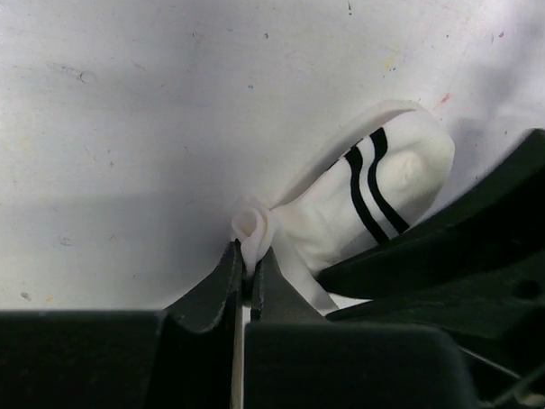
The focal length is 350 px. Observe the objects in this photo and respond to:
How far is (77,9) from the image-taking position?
0.091 meters

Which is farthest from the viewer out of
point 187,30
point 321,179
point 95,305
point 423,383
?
point 321,179

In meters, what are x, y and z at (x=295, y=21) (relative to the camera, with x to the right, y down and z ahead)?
(0.008, -0.063, 0.122)

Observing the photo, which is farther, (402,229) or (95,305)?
(402,229)

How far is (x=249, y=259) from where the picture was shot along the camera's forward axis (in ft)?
0.402

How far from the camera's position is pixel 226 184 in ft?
0.453

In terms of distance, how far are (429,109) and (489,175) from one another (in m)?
0.043

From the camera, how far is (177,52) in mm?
108

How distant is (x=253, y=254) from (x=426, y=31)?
0.120 metres

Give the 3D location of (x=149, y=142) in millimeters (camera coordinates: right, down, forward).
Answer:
(-41, -20, 116)

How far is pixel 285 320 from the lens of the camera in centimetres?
7.3

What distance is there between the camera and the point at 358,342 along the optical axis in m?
0.033

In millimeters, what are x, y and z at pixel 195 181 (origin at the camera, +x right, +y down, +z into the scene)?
(-29, -8, 131)

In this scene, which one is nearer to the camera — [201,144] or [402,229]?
[201,144]

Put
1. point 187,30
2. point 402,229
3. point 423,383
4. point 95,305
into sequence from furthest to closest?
point 402,229
point 95,305
point 187,30
point 423,383

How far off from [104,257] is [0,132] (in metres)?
0.052

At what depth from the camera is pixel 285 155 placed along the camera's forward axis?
0.477 ft

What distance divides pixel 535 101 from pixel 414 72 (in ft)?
0.385

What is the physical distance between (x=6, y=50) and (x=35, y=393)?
0.093 meters

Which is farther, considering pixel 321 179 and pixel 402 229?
pixel 402 229

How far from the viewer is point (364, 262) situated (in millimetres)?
170

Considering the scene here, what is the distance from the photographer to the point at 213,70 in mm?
116

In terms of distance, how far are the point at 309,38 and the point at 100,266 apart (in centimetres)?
11.2
